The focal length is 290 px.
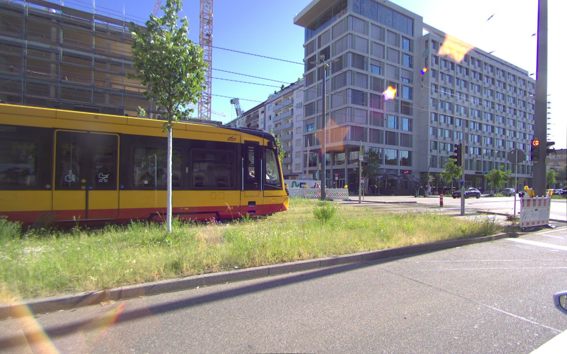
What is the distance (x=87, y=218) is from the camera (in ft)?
26.6

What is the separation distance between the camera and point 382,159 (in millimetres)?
54658

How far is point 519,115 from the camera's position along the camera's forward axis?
261 feet

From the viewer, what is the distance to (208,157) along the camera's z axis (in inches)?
380

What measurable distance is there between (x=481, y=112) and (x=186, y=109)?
81174 mm

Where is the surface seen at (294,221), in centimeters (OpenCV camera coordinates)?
(31, 148, 1061)

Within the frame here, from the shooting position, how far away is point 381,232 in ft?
22.6

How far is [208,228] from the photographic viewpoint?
8.46m

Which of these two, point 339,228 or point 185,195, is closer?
point 339,228

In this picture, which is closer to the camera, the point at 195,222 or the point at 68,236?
the point at 68,236

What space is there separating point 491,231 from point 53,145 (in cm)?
1228

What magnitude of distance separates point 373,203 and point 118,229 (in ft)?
50.7

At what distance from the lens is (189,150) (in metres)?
9.43

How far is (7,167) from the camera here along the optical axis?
7.29 m

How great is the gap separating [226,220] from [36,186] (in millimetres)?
5389

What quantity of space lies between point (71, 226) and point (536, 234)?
14.0m

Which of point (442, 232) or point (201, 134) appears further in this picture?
point (201, 134)

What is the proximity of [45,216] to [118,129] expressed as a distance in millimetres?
2846

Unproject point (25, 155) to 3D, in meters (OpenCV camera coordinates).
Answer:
(-6.97, -0.60, 7.79)

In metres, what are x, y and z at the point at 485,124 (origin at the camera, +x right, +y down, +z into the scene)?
(48.32, -12.61, 70.49)

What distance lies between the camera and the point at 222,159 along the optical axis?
32.4ft
